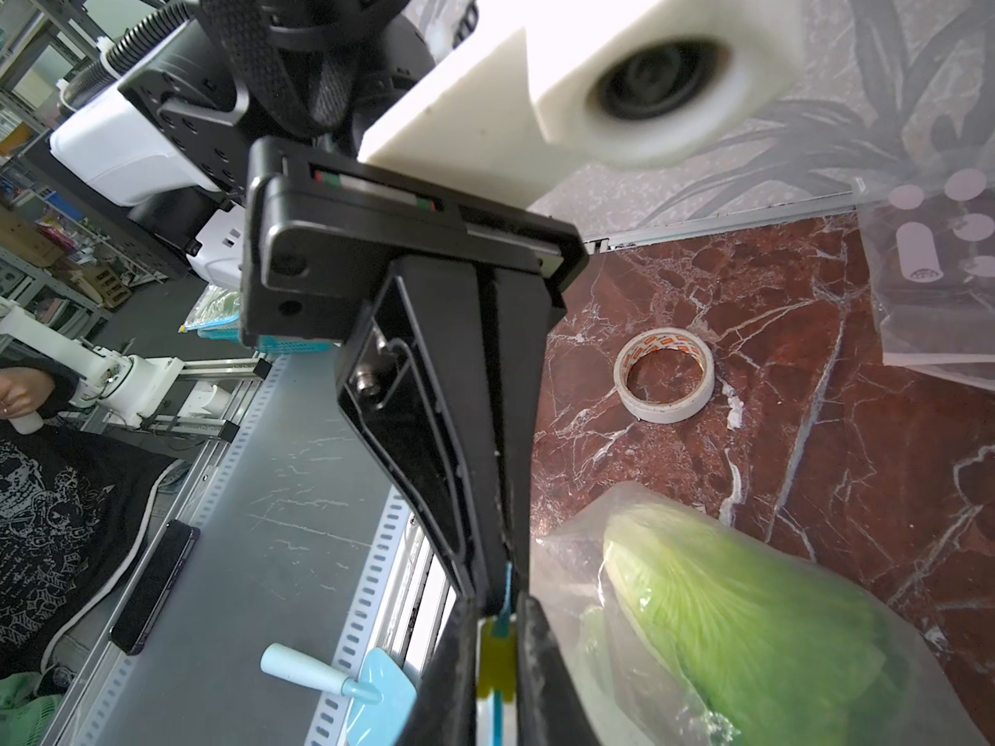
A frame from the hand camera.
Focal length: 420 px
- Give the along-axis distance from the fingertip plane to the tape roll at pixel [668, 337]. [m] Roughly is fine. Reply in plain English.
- Depth-wise, along the approach, the tape roll at pixel [668, 337] lies in front of the fingers by 0.35 meters.
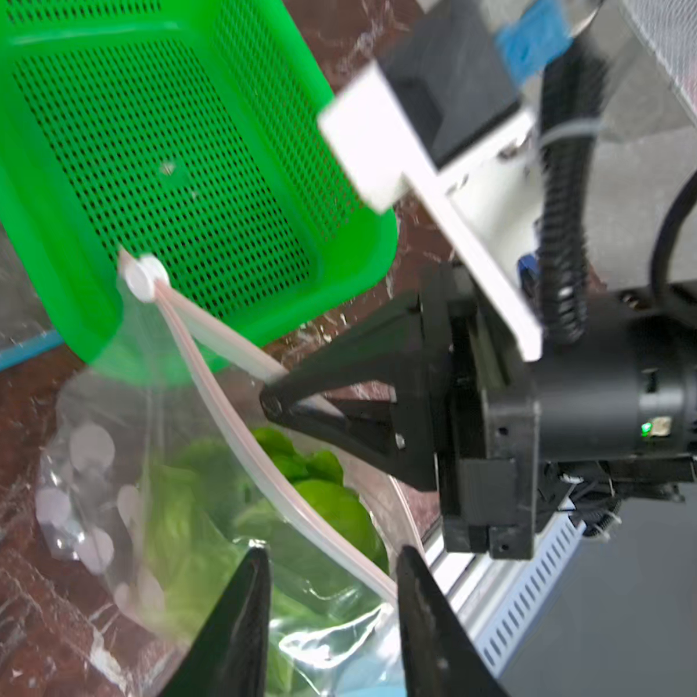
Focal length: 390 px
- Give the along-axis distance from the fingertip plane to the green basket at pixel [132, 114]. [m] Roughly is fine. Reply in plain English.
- Depth-wise, along the approach, the green basket at pixel [132, 114] lies in front of the fingers by 0.37 meters.
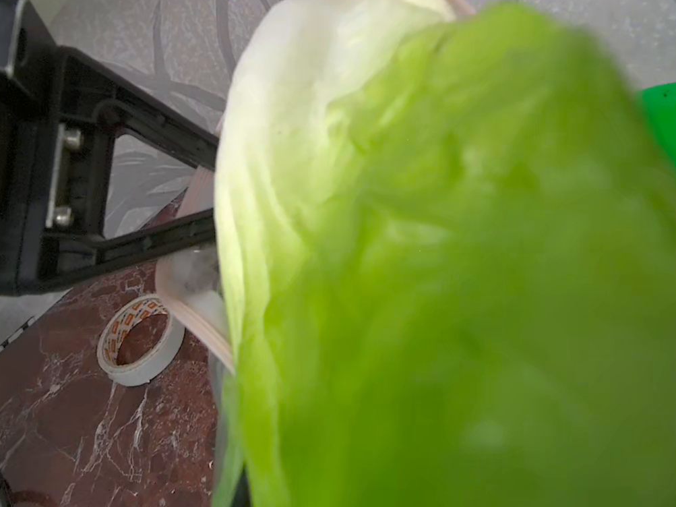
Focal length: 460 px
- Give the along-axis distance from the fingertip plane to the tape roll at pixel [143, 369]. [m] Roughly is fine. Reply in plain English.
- Depth-wise, along the approach, the tape roll at pixel [143, 369] lies in front of the fingers by 0.28 meters.
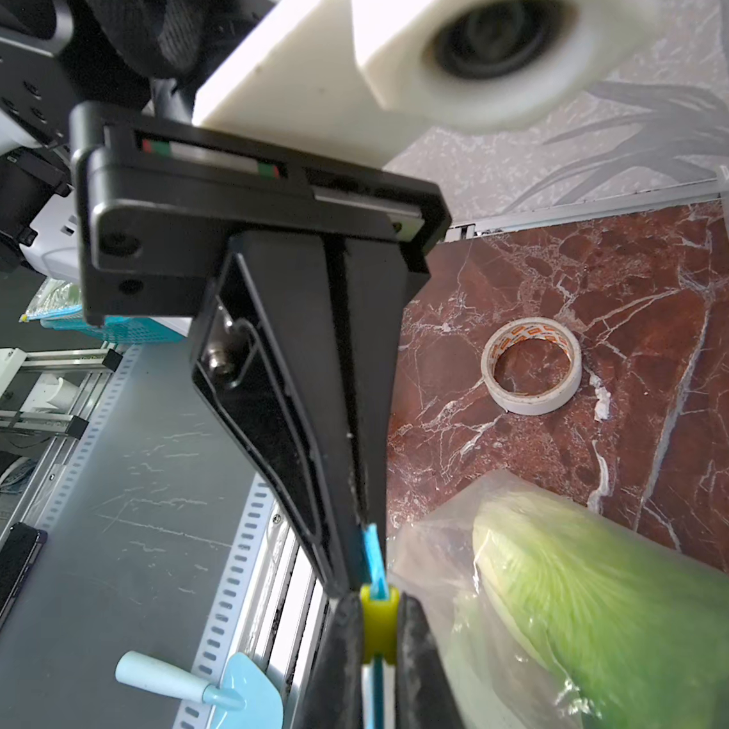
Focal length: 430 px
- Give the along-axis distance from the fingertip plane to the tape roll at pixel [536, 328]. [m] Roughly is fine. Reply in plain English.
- Depth-wise, along the approach, the tape roll at pixel [536, 328] lies in front of the fingers by 0.35 meters.
